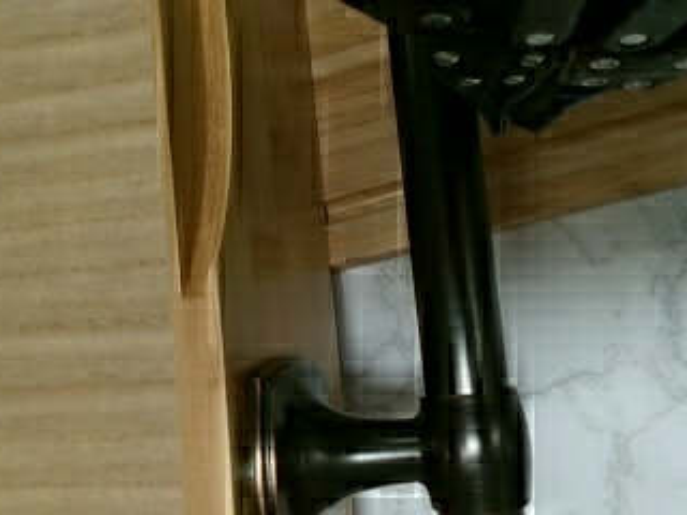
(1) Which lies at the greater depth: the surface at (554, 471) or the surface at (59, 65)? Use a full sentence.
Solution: Seen from the camera, of the surface at (554, 471) and the surface at (59, 65) the further one is the surface at (59, 65).
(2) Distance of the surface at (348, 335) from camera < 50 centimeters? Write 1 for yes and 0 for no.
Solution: 1
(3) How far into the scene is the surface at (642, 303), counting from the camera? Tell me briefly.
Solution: The surface at (642, 303) is at a depth of 22.0 centimeters.
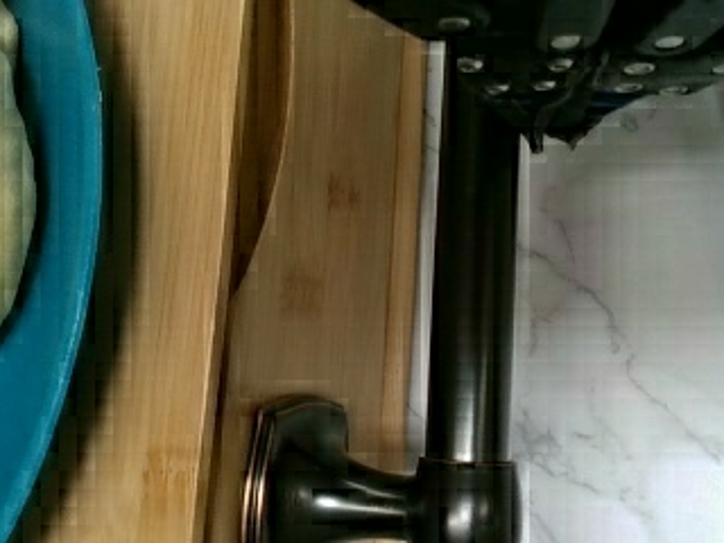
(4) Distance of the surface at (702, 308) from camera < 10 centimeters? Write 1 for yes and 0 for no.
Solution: 0
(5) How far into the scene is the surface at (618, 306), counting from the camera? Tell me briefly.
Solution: The surface at (618, 306) is at a depth of 22.0 centimeters.
